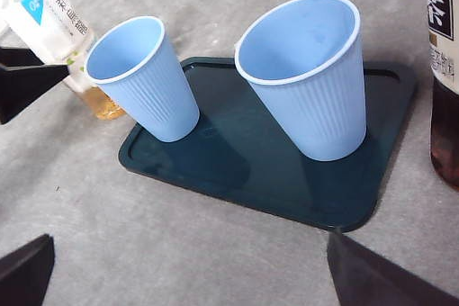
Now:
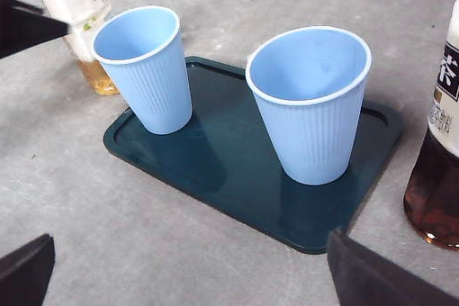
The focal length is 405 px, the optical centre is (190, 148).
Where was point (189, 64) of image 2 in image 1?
[188, 66]
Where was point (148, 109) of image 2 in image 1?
[153, 119]
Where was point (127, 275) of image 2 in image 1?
[163, 288]
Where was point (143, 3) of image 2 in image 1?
[135, 17]
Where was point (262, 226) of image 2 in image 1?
[288, 213]
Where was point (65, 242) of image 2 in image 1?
[99, 266]
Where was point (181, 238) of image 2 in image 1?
[210, 240]
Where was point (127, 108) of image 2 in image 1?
[135, 123]
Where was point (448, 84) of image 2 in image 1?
[440, 24]
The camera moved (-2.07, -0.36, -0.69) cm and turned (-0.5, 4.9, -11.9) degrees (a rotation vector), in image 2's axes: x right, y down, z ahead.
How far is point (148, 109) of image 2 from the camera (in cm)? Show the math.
Match in image 1: (153, 119)
Lens distortion: small
Without the rotation = (153, 119) rotated by (0.5, -4.9, 11.9) degrees = (125, 104)
Parallax in x = 125 - 148 = -23 px
Pixels from centre = 125 - 190 = -65 px
Depth = (focal length * move right - pixels from centre * move ahead) / parallax = (405 * (-2.07) - (-65) * (-0.69)) / (-23) = (-838.35 - 44.85) / (-23) = -883.2 / (-23) = 38.4 cm
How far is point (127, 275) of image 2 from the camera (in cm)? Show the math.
Match in image 1: (163, 288)
Lens distortion: small
Without the rotation = (163, 288) rotated by (0.5, -4.9, 11.9) degrees = (100, 274)
Parallax in x = 100 - 127 = -27 px
Pixels from centre = 100 - 190 = -90 px
Depth = (focal length * move right - pixels from centre * move ahead) / parallax = (405 * (-2.07) - (-90) * (-0.69)) / (-27) = (-838.35 - 62.1) / (-27) = -900.45 / (-27) = 33.4 cm
